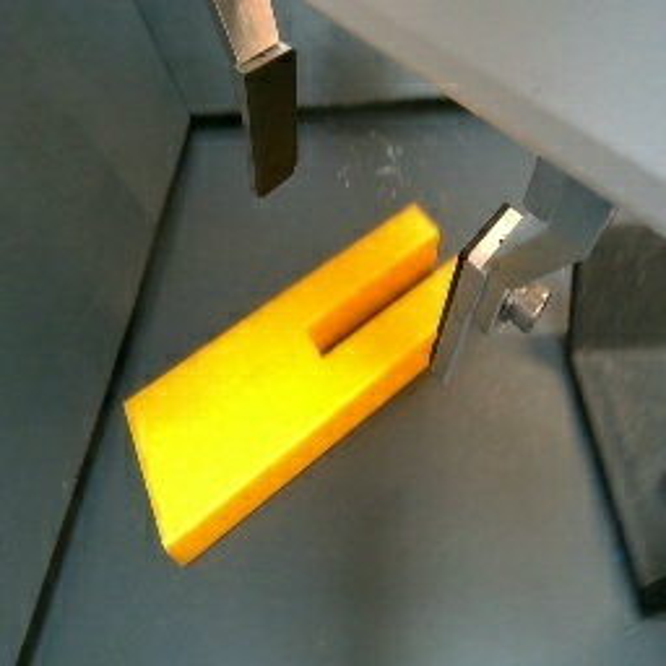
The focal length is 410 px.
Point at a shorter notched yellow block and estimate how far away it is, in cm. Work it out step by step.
Location: (232, 425)
Opposite edges: (148, 490), (436, 254)
Size in pixels = √((436 - 148)² + (490 - 254)²) = 372 px
Actual size ≈ 14.9 cm
Distance from the camera = focal length × actual size / size in pixels = 410 × 14.9 / 372 = 16.4 cm
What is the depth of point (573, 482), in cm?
15.7
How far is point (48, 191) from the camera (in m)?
0.19
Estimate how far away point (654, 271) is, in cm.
16.7
